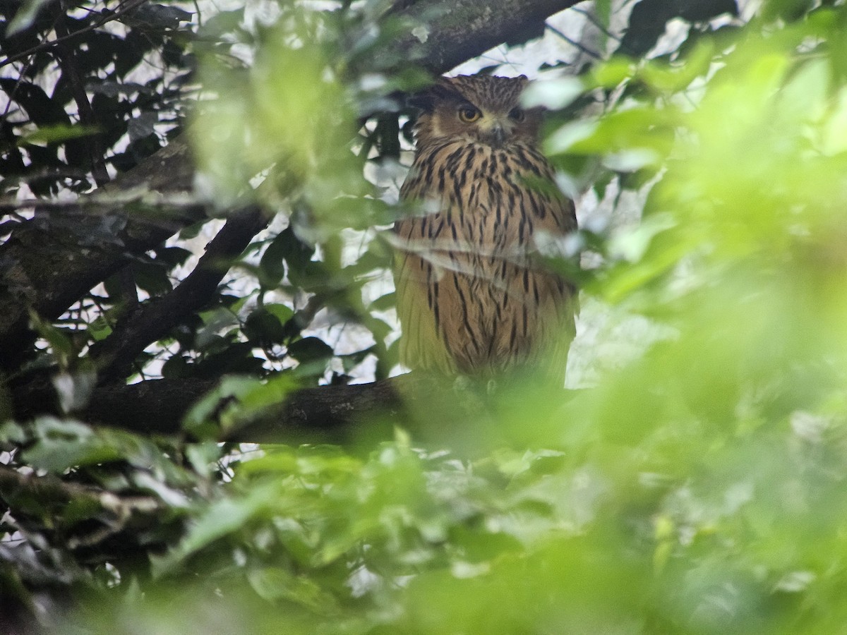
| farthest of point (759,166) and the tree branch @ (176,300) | The tree branch @ (176,300). |
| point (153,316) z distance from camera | 2.21 m. |
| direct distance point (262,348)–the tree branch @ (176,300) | 0.17 m. |
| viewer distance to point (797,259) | 1.29 m. |
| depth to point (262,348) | 2.29 m. |
